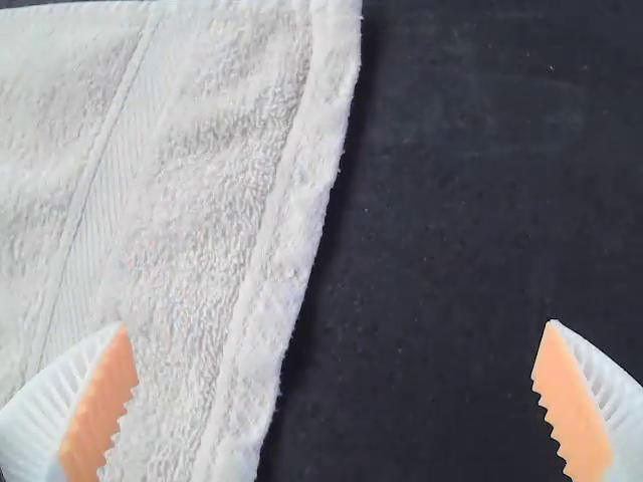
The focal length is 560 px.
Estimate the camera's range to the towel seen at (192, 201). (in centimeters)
It's 18.1 centimeters away.

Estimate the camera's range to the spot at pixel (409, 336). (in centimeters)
It's 16.6 centimeters away.

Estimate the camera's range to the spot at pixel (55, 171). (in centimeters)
It's 19.0 centimeters away.

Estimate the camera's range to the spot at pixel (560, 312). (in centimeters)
It's 16.3 centimeters away.

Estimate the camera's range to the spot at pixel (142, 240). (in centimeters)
It's 17.9 centimeters away.

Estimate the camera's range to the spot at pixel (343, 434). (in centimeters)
It's 16.0 centimeters away.

